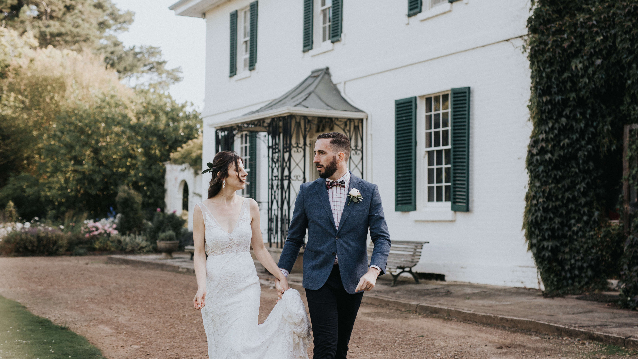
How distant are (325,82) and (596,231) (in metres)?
6.65

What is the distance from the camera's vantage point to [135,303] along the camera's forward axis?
9055 mm

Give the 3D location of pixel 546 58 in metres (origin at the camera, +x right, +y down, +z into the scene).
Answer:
(3.36, -1.78, 9.09)

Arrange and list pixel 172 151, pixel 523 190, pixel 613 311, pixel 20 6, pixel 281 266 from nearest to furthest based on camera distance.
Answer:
1. pixel 281 266
2. pixel 613 311
3. pixel 523 190
4. pixel 172 151
5. pixel 20 6

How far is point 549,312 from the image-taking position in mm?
7352

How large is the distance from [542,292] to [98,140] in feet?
61.0

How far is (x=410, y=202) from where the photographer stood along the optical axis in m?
11.4

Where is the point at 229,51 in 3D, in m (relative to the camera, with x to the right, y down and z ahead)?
(-2.52, -3.60, 17.27)

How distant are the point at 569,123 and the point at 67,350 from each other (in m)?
7.22

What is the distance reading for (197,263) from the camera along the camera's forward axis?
4125mm

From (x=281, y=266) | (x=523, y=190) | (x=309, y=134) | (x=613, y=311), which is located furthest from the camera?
(x=309, y=134)

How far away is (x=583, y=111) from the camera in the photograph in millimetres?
8883

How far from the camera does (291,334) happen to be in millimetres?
3852

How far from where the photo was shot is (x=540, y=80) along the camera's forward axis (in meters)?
9.17

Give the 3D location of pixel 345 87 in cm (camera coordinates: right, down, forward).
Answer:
(58, -199, 1327)

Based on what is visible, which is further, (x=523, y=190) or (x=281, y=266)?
(x=523, y=190)

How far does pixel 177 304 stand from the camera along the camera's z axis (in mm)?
8945

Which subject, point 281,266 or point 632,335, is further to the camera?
point 632,335

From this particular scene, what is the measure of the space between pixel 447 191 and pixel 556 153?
2.39 metres

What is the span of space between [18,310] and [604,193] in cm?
840

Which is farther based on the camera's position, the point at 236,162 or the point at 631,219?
the point at 631,219

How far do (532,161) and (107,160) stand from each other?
17800mm

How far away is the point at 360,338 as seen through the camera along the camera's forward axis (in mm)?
6480
